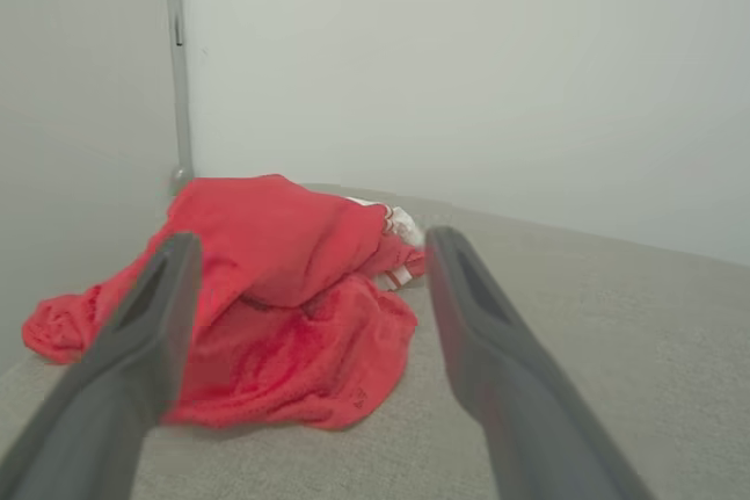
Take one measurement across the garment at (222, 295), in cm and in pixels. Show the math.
Physical span ≈ 13.9 cm
Edge pixels: (206, 427), (238, 179)
Apparent span = sqrt((238 - 206)^2 + (427 - 179)^2) = 250 px
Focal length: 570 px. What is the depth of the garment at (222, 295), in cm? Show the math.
Distance = focal length * physical span / apparent span = 570 * 13.9 / 250 = 31.7 cm
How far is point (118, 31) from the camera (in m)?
0.73
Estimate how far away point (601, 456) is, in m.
0.06
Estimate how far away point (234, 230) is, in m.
0.29
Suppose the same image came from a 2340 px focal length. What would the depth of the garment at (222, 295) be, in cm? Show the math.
Distance = focal length * physical span / apparent span = 2340 * 13.9 / 250 = 130.1 cm
